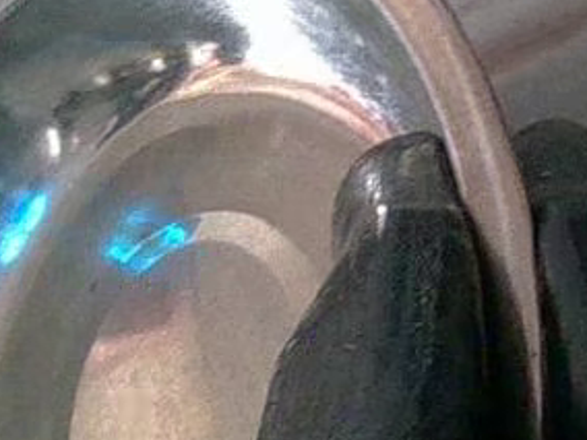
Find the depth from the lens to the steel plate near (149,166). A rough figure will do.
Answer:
About 17 cm
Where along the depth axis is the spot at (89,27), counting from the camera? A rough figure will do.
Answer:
About 16 cm
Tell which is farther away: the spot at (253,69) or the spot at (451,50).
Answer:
The spot at (253,69)
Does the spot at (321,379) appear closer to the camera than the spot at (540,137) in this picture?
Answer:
Yes
